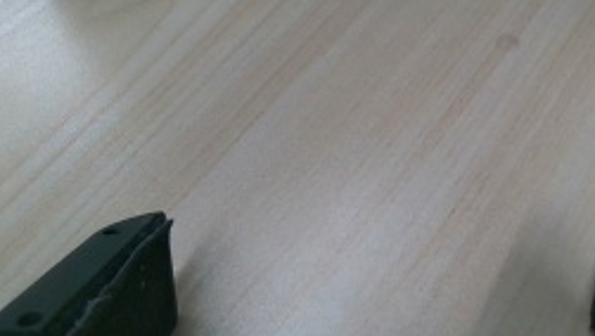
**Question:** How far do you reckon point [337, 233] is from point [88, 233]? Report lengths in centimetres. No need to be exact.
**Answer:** 5 cm

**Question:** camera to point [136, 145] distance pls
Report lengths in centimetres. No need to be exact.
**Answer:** 12 cm

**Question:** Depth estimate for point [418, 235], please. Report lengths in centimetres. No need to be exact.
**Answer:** 11 cm

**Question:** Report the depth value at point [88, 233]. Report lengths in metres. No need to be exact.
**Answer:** 0.11 m

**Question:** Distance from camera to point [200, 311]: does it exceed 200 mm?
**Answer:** no

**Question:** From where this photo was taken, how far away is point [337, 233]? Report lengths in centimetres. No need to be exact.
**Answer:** 11 cm

